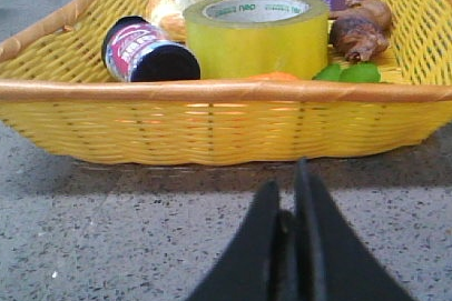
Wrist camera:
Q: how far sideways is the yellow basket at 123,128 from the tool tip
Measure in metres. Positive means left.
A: 0.085
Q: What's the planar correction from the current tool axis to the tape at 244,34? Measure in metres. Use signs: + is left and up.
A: 0.030, -0.036
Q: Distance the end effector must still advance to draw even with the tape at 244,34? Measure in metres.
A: 0.257
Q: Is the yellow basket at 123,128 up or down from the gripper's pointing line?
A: down
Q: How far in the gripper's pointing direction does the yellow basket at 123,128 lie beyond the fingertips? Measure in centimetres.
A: 15.5
